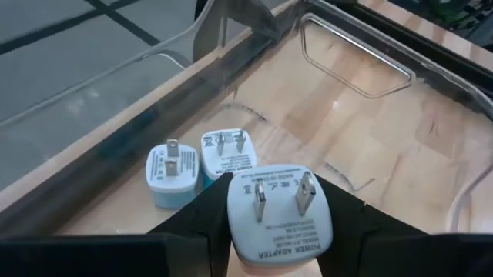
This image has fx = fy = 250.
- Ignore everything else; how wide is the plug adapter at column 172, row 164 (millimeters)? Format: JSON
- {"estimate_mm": 29}
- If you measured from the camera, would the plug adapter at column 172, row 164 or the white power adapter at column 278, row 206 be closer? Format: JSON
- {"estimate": "white power adapter"}
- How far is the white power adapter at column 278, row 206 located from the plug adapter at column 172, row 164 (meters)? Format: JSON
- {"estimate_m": 0.089}
